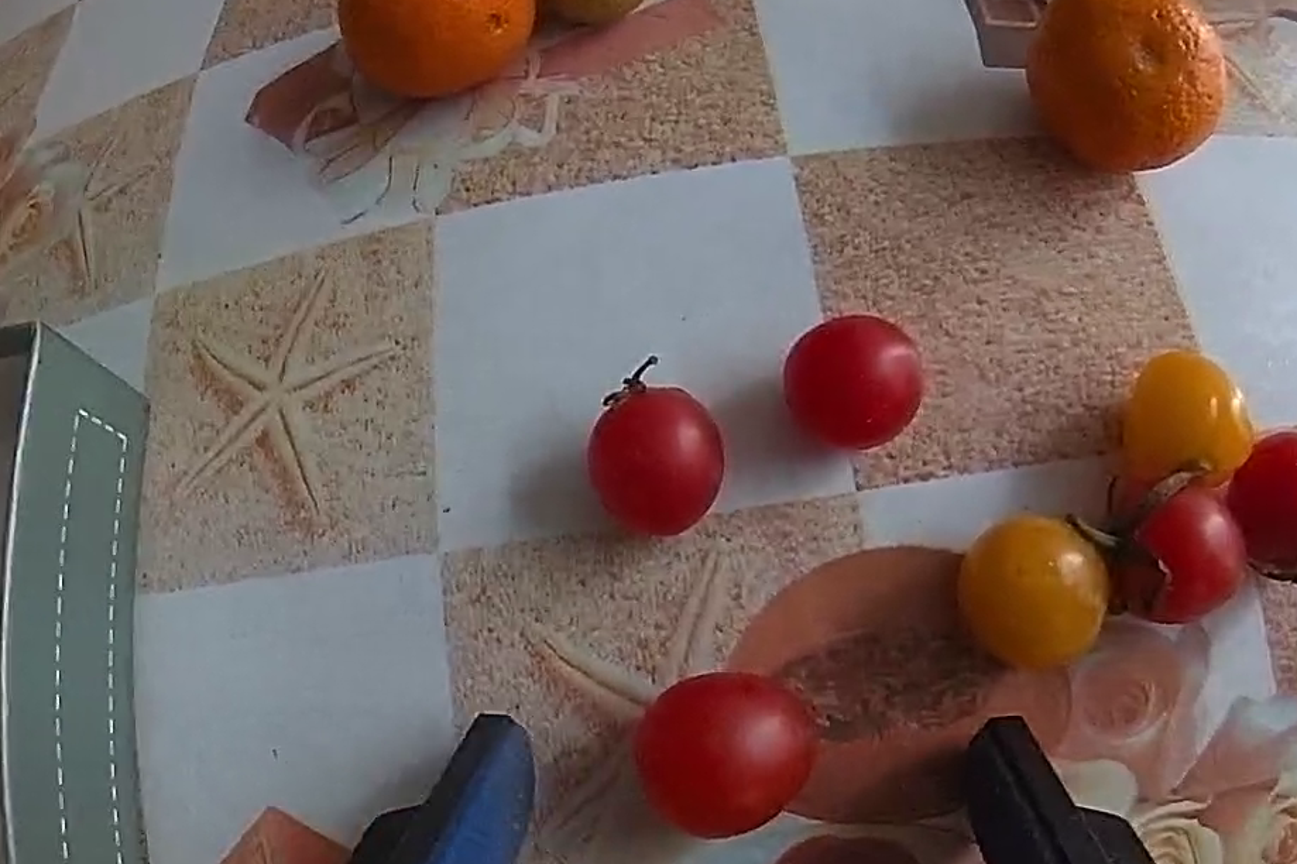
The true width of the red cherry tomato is 2.5 cm.
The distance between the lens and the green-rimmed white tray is 11.2 cm.
